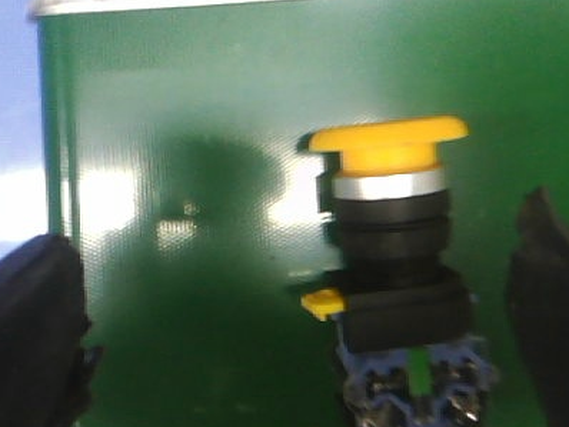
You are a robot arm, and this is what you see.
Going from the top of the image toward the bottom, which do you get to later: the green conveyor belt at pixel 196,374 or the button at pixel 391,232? the green conveyor belt
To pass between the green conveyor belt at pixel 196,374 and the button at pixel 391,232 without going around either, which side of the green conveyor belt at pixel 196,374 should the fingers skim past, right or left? right
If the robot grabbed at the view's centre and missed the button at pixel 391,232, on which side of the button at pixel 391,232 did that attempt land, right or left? left
